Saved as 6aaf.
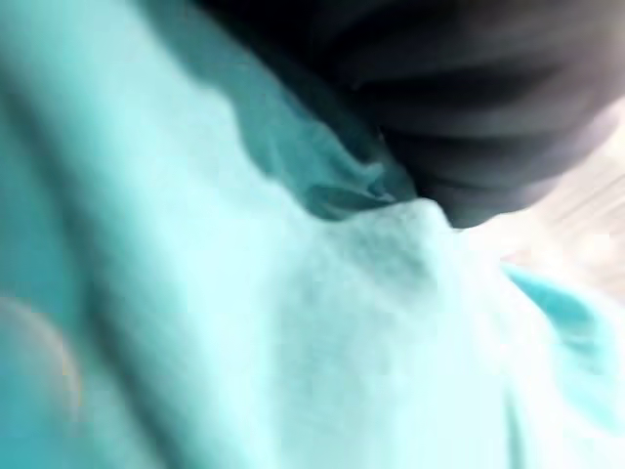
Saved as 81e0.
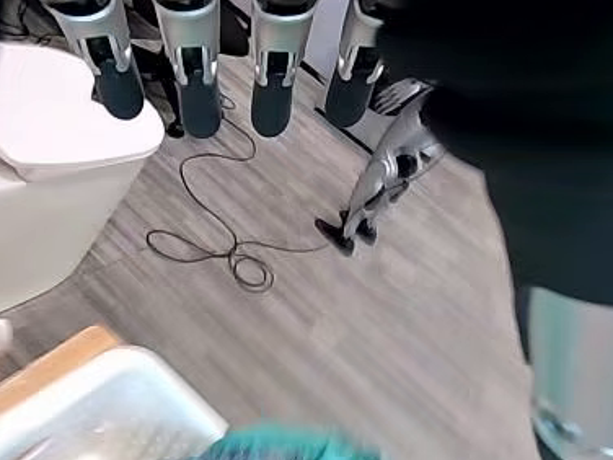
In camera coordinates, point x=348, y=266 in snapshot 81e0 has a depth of 65.6 inches.
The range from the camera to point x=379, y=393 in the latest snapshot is 52.6 inches.
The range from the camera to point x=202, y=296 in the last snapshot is 50.1 inches.
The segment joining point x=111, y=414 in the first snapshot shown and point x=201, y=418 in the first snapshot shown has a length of 0.8 inches.
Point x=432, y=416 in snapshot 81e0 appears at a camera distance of 53.9 inches.
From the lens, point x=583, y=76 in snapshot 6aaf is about 4.3 inches away.
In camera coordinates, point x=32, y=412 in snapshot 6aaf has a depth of 2.6 inches.
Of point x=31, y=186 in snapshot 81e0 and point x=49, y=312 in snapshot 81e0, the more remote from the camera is point x=49, y=312 in snapshot 81e0.
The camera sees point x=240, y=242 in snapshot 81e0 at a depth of 58.7 inches.
